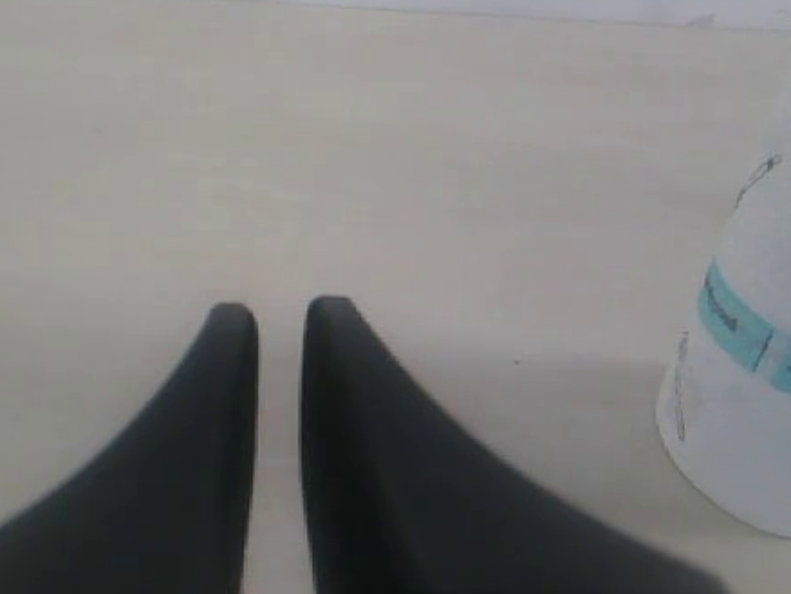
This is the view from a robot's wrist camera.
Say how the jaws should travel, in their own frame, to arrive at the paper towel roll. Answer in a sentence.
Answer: You'd move 0.158 m to the right, 0.108 m down and 0.152 m forward.
